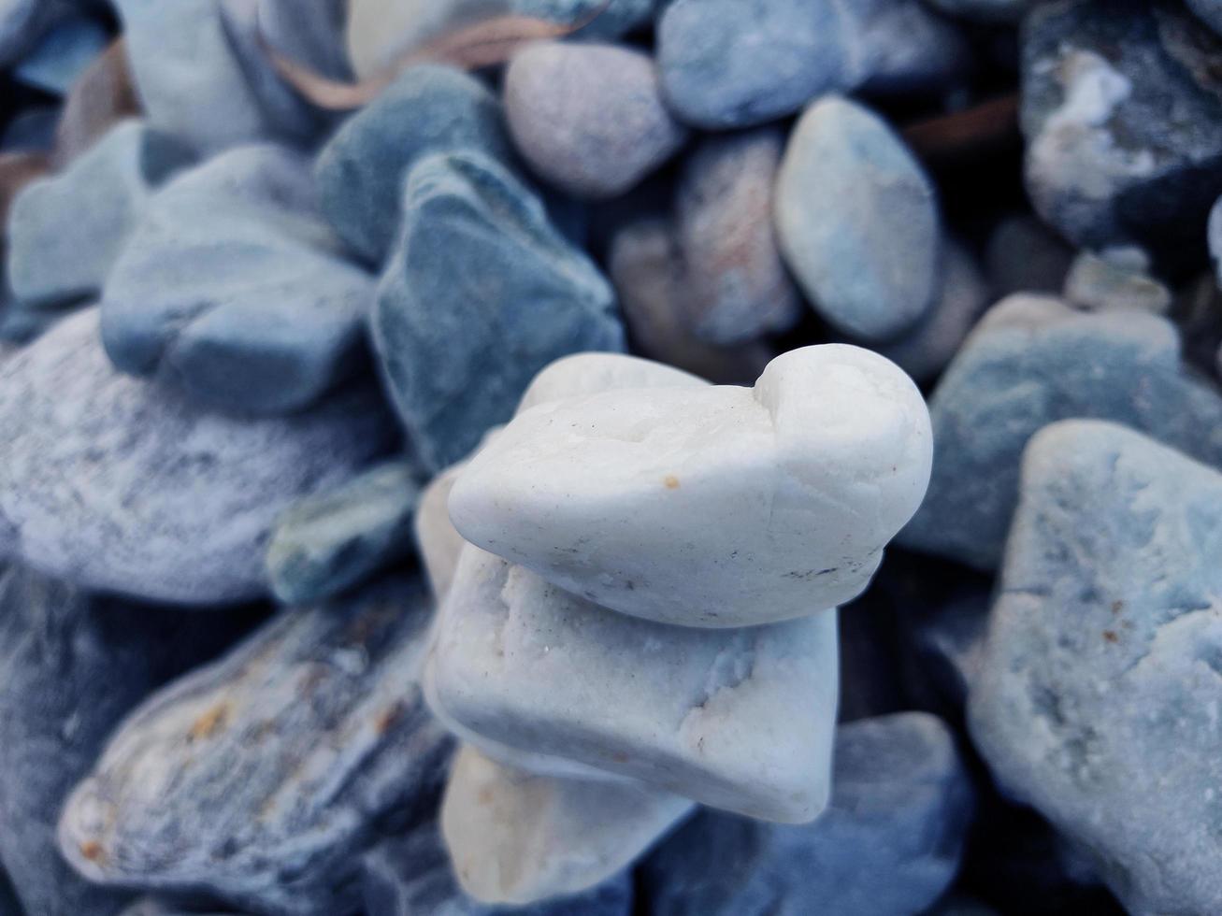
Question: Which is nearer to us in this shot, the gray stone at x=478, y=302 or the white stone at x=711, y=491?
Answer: the white stone

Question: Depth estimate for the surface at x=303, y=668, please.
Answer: 18.2 centimetres

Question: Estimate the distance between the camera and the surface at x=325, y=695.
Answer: 18.0 centimetres

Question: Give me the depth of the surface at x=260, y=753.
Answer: 17.6 centimetres

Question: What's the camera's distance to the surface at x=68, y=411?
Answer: 19.3 centimetres

